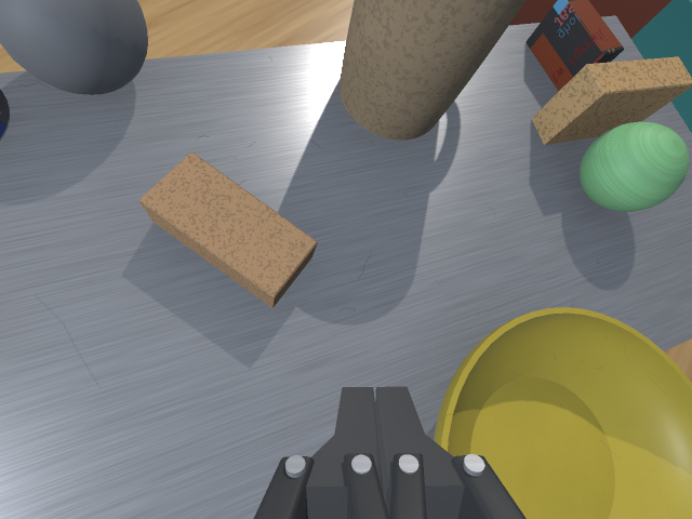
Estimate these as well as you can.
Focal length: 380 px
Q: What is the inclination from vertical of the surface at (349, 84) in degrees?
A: 4
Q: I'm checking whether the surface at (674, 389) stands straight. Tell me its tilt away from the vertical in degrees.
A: 13
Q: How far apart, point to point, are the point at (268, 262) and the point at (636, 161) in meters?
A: 0.220
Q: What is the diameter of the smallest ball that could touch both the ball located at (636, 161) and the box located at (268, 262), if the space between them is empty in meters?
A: 0.186
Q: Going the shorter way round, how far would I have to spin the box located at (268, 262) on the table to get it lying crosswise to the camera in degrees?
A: 34
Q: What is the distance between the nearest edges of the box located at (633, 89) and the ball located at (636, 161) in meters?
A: 0.012
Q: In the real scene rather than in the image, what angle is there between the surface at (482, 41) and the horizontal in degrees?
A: 89
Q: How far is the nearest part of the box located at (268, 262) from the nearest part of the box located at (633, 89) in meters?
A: 0.193
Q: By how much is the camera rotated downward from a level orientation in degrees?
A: 68
